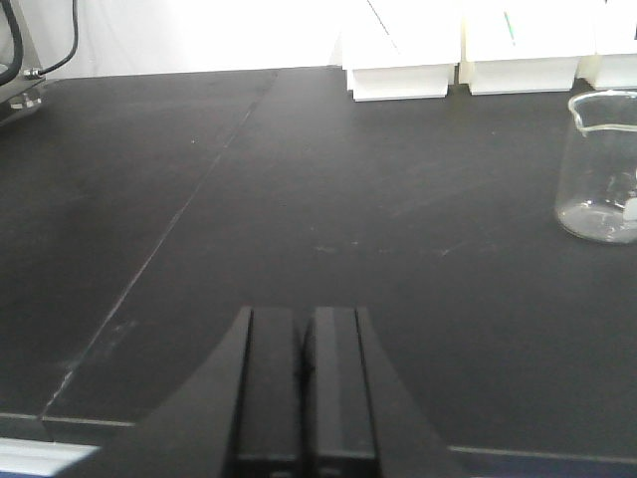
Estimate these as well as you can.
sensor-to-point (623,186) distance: 35.4 cm.
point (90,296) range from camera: 37.7 cm.
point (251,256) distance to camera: 40.2 cm.
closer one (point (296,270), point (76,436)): Point (76,436).
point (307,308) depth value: 33.9 cm.
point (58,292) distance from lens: 38.5 cm.
